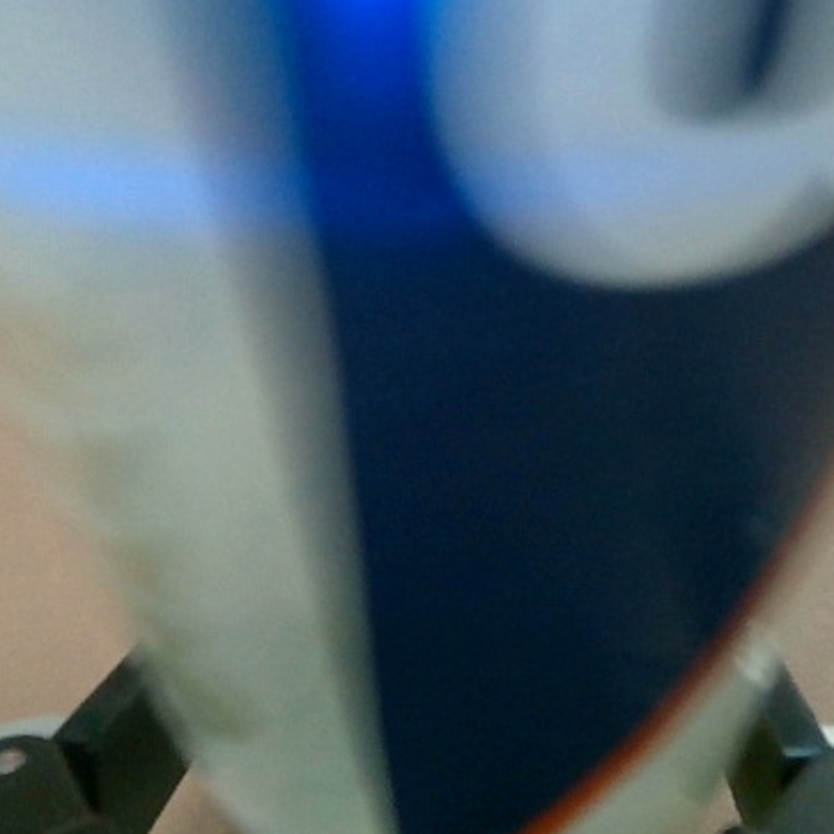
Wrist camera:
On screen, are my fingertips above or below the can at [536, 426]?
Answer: below
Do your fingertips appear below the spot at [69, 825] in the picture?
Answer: no
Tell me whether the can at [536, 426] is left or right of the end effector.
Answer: right
